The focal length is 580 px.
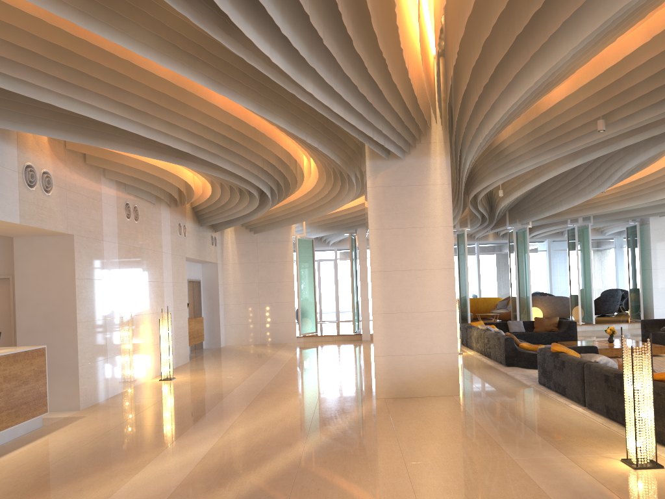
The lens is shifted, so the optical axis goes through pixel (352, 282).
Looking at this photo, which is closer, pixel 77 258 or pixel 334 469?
pixel 334 469

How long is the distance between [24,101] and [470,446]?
590 cm

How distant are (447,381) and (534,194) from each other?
340 inches

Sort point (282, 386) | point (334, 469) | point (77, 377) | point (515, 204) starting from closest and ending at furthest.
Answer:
point (334, 469), point (77, 377), point (282, 386), point (515, 204)

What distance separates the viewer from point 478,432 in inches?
249

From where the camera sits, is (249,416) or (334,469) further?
(249,416)

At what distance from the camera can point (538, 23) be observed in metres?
4.82

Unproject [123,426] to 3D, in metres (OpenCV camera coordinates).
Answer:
(-2.91, 1.83, 7.34)

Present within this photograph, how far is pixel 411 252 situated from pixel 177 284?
709 centimetres

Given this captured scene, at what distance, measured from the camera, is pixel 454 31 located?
18.3 ft

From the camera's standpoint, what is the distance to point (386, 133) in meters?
7.34

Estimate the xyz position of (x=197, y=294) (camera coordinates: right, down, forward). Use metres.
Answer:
(-4.71, 0.34, 17.52)

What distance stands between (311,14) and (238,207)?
945 centimetres

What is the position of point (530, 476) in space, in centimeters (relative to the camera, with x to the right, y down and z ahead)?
(149, 162, 483)

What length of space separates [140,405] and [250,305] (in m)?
9.66

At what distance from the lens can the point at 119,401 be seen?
910 centimetres

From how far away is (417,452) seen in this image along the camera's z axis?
5.66 m

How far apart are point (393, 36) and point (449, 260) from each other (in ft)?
11.2

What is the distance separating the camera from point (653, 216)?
17850 mm

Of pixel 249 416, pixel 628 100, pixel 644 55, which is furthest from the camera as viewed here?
pixel 249 416

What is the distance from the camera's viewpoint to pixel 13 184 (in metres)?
7.02

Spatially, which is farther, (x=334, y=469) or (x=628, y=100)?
(x=628, y=100)

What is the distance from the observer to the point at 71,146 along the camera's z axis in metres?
8.43
